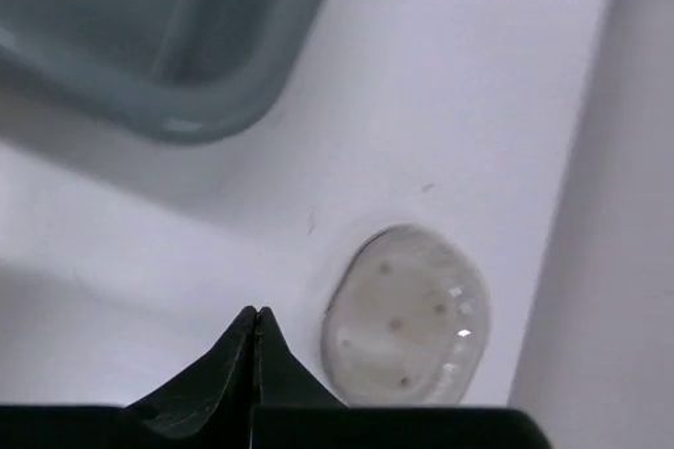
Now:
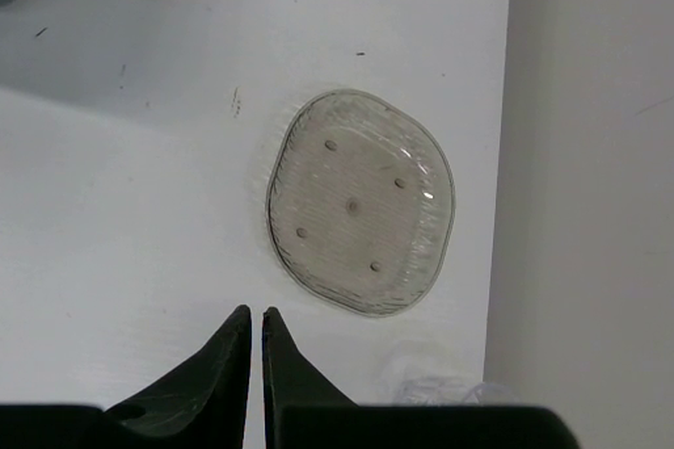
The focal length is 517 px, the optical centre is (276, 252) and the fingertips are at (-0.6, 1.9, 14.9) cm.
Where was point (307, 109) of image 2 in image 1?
[375, 238]
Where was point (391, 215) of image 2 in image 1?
[428, 337]
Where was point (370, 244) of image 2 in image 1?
[404, 361]
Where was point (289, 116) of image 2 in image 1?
[357, 241]
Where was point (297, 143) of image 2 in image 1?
[358, 265]
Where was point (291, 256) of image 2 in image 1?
[333, 363]
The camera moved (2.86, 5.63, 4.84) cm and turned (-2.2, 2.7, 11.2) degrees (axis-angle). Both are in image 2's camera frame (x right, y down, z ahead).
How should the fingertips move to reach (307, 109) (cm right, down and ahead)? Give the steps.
In image 1: (375, 238)
Lens distortion: small
With the camera's turn undone = (375, 238) rotated by (2.2, -2.7, -11.2) degrees = (344, 202)
Shift in y = 202 - 109 = 93 px
Pixels from centre = 202 - 252 = -50 px
Depth = (focal length * move down - pixels from centre * move ahead) / shift = (517 * 5.63 - (-50) * 4.84) / 93 = (2910.71 - (-242)) / 93 = 3152.71 / 93 = 33.9 cm
Right of the camera = (x - centre x) * depth / focal length = (307 - 276) * 33.9 / 517 = 2.0 cm
Down from the camera = (y - centre y) * depth / focal length = (109 - 252) * 33.9 / 517 = -9.4 cm
From the fingertips = (right, down, depth) - fingertips = (2.0, -9.4, 33.9) - (-0.6, 1.9, 14.9) = (2.6, -11.3, 19.0) cm
Between the fingers? no
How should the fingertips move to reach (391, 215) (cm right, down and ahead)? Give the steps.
In image 1: (428, 337)
Lens distortion: small
With the camera's turn undone = (428, 337) rotated by (2.2, -2.7, -11.2) degrees = (413, 288)
Shift in y = 288 - 215 = 73 px
Pixels from centre = 288 - 252 = 36 px
Depth = (focal length * move down - pixels from centre * move ahead) / shift = (517 * 5.63 - 36 * 4.84) / 73 = (2910.71 - 174.24) / 73 = 2736.47 / 73 = 37.5 cm
Right of the camera = (x - centre x) * depth / focal length = (391 - 276) * 37.5 / 517 = 8.3 cm
Down from the camera = (y - centre y) * depth / focal length = (215 - 252) * 37.5 / 517 = -2.7 cm
From the fingertips = (right, down, depth) - fingertips = (8.3, -2.7, 37.5) - (-0.6, 1.9, 14.9) = (8.9, -4.6, 22.6) cm
Between the fingers? no
